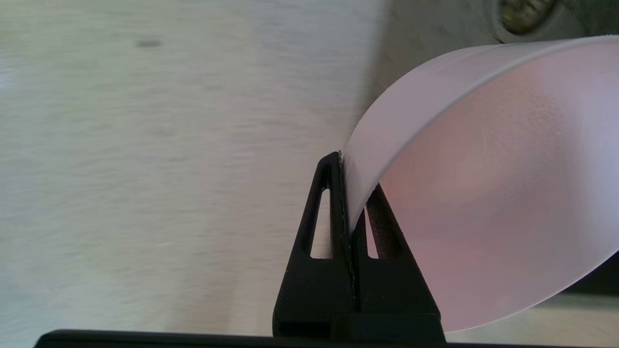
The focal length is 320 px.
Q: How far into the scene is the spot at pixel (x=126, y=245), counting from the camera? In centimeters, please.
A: 20.8 centimeters.
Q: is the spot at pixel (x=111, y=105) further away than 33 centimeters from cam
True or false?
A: False.
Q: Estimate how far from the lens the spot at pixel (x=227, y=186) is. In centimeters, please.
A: 20.2 centimeters.
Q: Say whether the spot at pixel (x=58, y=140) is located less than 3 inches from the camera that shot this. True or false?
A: False.
